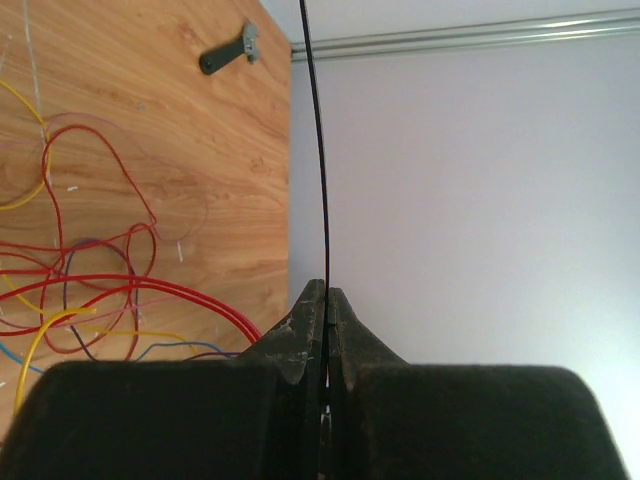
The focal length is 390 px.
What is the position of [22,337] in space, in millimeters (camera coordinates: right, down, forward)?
(-220, 68, 279)

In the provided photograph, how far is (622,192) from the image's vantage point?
2.390ft

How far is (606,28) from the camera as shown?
28.30 inches

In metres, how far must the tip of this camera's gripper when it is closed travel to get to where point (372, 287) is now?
0.70

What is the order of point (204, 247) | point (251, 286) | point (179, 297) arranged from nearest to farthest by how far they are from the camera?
point (179, 297) → point (204, 247) → point (251, 286)

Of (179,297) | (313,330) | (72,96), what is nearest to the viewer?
(313,330)

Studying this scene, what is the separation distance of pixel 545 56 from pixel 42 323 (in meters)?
0.90

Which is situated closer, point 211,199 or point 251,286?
point 211,199

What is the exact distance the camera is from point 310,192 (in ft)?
2.84

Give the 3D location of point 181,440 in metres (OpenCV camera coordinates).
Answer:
(-0.011, 0.016, 0.031)

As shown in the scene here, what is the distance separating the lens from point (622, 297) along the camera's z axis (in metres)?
0.73

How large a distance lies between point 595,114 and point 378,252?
49.3 centimetres

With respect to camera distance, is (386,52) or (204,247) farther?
(386,52)

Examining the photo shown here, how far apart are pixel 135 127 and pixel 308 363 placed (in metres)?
0.38

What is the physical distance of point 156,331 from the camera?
42.2 cm

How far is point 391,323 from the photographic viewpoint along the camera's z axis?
0.83 meters

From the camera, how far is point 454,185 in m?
0.80

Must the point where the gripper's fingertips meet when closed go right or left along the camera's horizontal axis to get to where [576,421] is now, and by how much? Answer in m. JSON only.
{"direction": "right", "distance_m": 0.021}

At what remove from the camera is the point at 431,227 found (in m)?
0.81

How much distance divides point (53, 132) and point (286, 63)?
58.3 centimetres

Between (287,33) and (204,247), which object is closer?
(204,247)

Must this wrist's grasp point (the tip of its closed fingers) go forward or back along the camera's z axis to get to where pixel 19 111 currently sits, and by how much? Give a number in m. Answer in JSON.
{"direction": "forward", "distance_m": 0.124}

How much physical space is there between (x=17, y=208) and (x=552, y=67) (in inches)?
34.52

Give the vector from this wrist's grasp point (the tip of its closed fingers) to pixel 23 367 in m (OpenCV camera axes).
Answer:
(-0.213, 0.069, 0.123)

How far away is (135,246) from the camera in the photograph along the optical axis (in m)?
0.39

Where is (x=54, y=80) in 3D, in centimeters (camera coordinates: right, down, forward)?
(-21.1, -12.6, 29.9)

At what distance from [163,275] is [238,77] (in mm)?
334
